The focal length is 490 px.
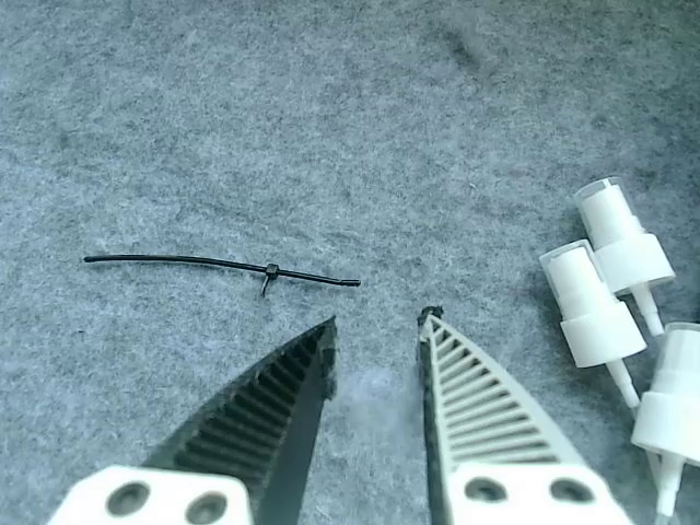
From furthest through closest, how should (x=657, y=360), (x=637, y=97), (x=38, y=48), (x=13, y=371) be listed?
1. (x=38, y=48)
2. (x=637, y=97)
3. (x=13, y=371)
4. (x=657, y=360)

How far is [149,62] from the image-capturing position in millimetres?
230

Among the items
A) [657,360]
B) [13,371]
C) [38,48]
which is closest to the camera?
[657,360]

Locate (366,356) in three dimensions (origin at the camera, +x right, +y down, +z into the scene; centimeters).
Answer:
(0.6, 3.5, 18.2)

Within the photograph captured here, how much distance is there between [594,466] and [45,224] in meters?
0.229

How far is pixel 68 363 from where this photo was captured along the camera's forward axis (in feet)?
0.614

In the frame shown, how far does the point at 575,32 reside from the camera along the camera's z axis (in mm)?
223

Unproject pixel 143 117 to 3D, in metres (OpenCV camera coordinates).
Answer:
(-0.092, -0.064, 0.220)

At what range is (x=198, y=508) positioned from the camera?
7.0 centimetres

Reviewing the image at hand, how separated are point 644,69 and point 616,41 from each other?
0.018m

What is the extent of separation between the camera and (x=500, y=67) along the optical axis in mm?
219

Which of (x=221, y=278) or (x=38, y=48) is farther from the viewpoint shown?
(x=38, y=48)

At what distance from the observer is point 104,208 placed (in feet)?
0.680

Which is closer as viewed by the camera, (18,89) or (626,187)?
(626,187)

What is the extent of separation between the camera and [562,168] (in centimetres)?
20.2

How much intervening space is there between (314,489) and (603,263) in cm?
12.8

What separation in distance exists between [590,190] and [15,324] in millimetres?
227

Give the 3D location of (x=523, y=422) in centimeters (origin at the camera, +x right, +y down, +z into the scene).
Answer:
(3.3, 3.0, 9.3)

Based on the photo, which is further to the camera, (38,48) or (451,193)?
(38,48)

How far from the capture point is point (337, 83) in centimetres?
22.1

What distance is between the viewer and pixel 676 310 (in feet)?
0.598

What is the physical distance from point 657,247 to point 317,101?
0.478 feet
